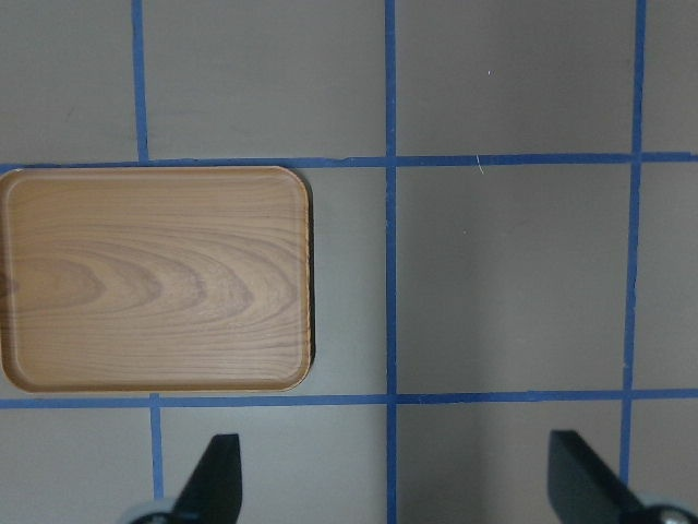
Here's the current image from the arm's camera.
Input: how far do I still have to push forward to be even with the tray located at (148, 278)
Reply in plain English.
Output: The approach depth from the fingertips to the tray is about 34.7 centimeters.
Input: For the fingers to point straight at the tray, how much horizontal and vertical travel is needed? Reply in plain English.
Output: Relative to where the gripper currently aims, the tray lies 21.8 centimeters left and 0.3 centimeters up.
